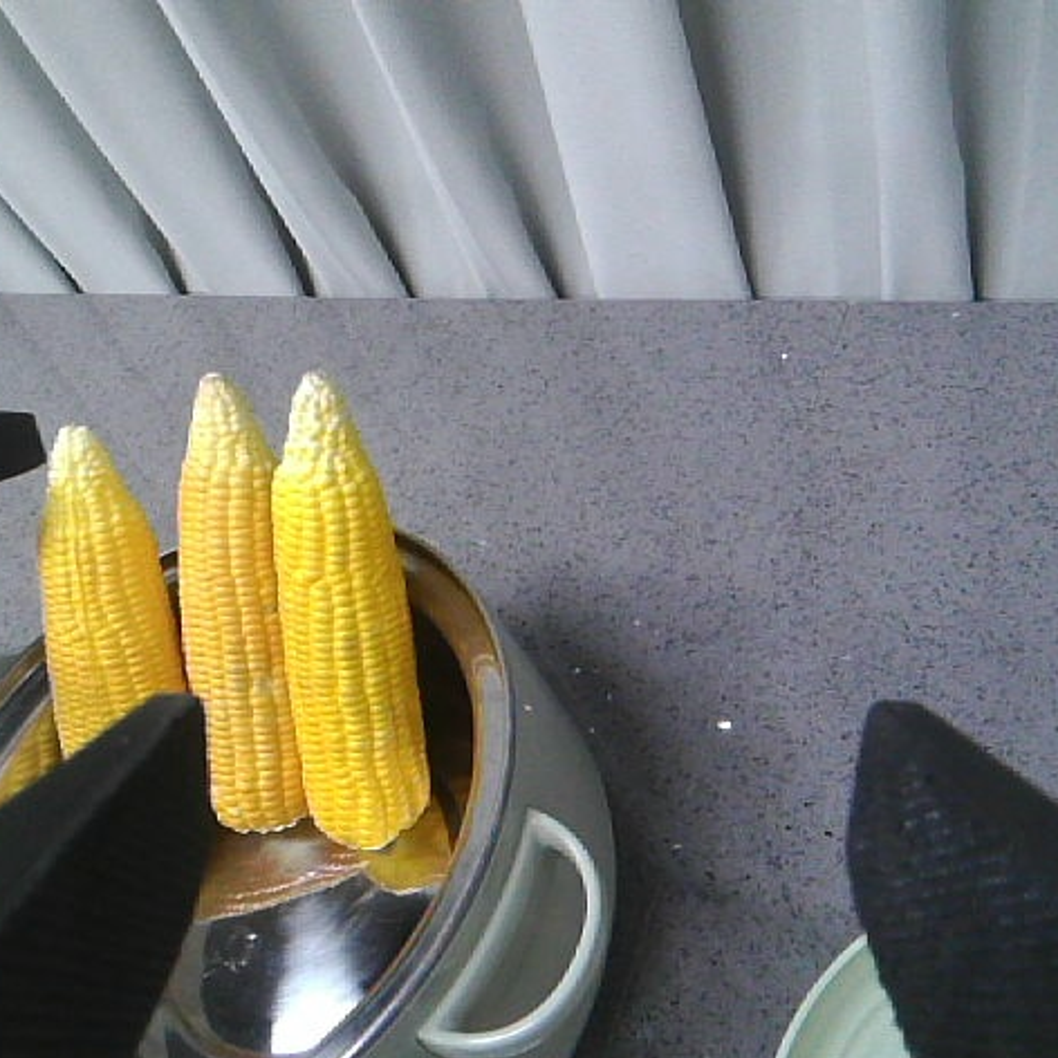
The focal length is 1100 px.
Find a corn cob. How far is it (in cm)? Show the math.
Position in the image: (223, 498)
Edges: (215, 374), (252, 830)
Size in the image = √((252 - 215)² + (830 - 374)²) = 457 px
Physical size ≈ 17.7 cm
Distance = focal length · physical size / size in the image = 1100 · 17.7 / 457 = 42.6 cm
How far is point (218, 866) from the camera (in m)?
0.45
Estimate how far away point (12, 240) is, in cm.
90.9
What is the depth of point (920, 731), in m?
0.11
